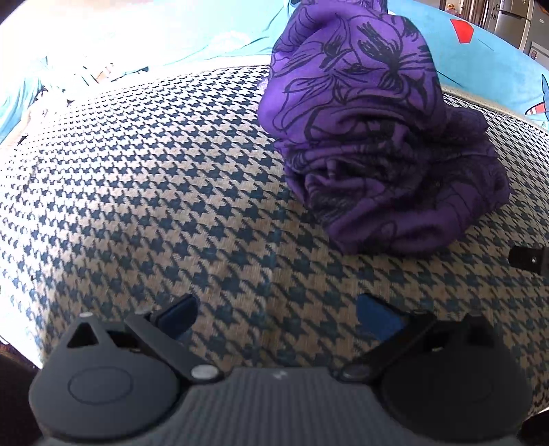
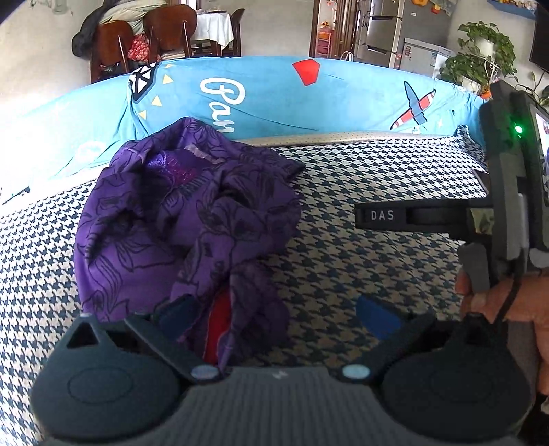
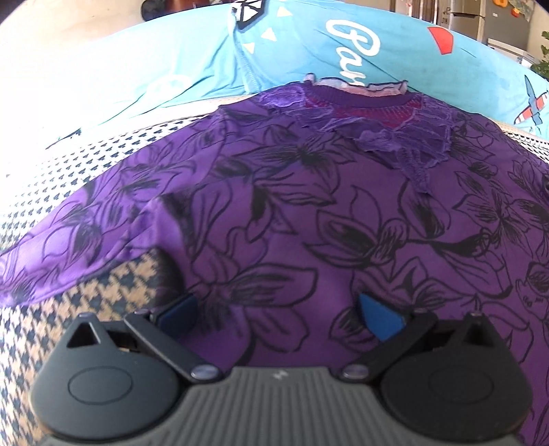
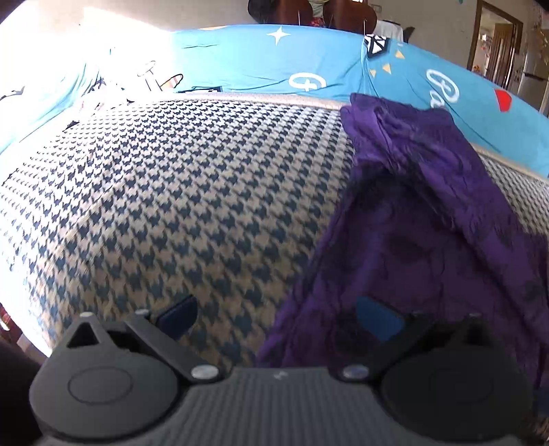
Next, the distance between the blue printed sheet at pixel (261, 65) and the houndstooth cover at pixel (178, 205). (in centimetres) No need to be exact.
40
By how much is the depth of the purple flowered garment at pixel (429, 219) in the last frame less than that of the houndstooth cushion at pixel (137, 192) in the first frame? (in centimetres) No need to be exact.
5
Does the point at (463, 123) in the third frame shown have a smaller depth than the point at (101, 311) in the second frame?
No.
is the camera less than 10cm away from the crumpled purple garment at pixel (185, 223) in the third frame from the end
No.
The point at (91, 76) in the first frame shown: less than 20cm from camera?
No.
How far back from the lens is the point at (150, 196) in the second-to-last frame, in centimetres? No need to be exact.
19
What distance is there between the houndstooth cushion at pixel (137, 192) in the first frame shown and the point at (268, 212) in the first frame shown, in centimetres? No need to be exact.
17
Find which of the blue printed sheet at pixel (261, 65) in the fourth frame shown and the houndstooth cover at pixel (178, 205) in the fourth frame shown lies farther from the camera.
blue printed sheet
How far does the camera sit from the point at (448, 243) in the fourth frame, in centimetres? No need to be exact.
22
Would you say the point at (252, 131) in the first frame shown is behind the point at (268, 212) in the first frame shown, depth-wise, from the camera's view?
Yes.
